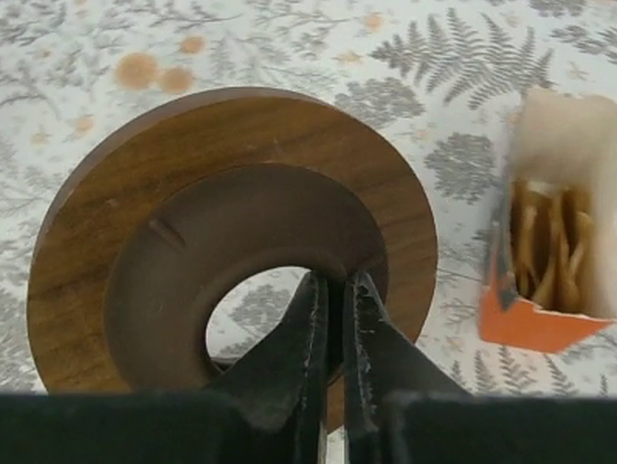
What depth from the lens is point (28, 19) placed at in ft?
1.92

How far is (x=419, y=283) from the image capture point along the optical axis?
0.524ft

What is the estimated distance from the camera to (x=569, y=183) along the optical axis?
0.41 meters

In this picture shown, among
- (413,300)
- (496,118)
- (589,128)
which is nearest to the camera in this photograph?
(413,300)

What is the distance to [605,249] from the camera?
0.33 meters

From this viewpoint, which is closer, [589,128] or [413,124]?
[589,128]

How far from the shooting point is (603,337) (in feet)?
1.41

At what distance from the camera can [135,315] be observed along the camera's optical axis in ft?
0.43

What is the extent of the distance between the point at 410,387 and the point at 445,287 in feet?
1.26

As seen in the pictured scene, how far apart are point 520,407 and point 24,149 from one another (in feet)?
1.88

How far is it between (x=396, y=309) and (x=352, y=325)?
2.04 inches

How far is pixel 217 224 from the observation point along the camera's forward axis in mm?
129

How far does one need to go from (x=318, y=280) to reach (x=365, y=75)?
41.5cm

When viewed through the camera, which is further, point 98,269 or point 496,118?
point 496,118

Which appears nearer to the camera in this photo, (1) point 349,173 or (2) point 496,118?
(1) point 349,173

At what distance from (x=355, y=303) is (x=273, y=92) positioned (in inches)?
1.94

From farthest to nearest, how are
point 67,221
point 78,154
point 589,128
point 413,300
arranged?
point 78,154 > point 589,128 > point 413,300 > point 67,221

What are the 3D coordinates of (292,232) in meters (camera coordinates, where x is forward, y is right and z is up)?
(0.133, -0.003, 0.000)

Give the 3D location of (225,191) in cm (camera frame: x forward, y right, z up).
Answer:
(12.9, -1.7, 0.9)

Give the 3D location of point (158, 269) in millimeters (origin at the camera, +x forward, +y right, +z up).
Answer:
(129, -31, -8)

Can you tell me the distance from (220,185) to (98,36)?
505mm

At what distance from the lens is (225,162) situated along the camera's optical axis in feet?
0.42

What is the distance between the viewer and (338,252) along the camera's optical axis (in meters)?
0.14
